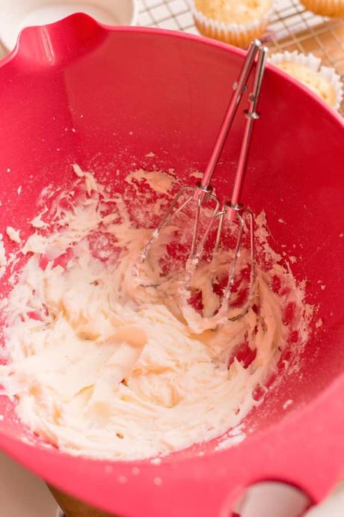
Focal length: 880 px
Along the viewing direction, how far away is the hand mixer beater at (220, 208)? Roughly 0.554 meters.
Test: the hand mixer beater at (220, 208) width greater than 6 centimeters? No
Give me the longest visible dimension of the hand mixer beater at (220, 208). Approximately 0.180 meters.
